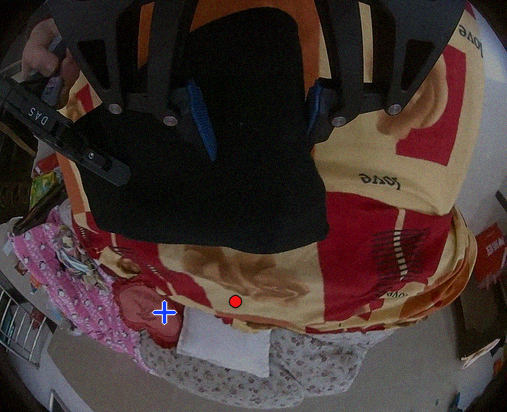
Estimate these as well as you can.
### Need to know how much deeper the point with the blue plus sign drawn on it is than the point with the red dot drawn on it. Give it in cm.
33.9 cm.

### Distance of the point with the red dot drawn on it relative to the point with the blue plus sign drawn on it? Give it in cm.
57.4 cm.

